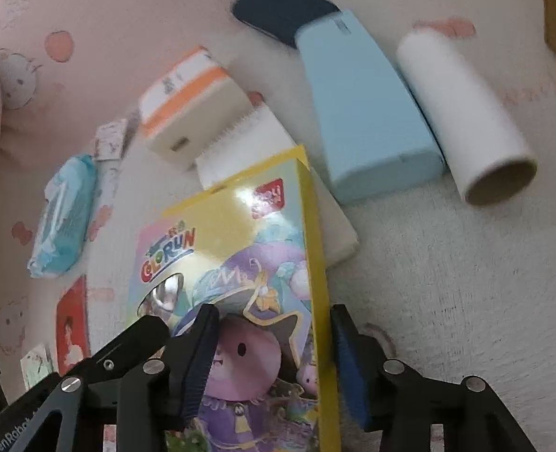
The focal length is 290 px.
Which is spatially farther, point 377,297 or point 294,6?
point 294,6

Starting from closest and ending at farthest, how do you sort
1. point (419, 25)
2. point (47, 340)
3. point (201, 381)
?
point (201, 381), point (419, 25), point (47, 340)

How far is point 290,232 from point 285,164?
1.48 inches

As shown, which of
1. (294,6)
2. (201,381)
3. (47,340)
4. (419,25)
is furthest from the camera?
(47,340)

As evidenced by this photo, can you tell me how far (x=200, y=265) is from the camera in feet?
0.466

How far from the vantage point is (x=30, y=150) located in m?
0.439

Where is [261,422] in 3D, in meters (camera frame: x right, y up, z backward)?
(-0.006, -0.076, -0.093)

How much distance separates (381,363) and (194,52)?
0.946ft

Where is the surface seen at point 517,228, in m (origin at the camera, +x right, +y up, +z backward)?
(0.114, 0.000, -0.103)

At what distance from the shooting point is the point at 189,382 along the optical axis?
0.234ft

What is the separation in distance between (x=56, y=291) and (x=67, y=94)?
1.130 feet

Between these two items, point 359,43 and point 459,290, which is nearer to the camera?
point 459,290

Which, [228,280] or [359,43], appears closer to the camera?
[228,280]

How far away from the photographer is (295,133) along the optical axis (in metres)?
0.192

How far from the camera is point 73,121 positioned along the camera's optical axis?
41.7 centimetres

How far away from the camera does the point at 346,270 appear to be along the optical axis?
13.9 centimetres

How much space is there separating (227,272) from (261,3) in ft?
0.929

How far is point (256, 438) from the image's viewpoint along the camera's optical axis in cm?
9.1

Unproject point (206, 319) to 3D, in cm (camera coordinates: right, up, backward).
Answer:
(-2.7, -3.5, -10.3)

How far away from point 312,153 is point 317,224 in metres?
0.066

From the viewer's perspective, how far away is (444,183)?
0.427ft

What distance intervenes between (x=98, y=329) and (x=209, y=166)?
183 millimetres

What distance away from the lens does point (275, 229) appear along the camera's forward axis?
126 millimetres
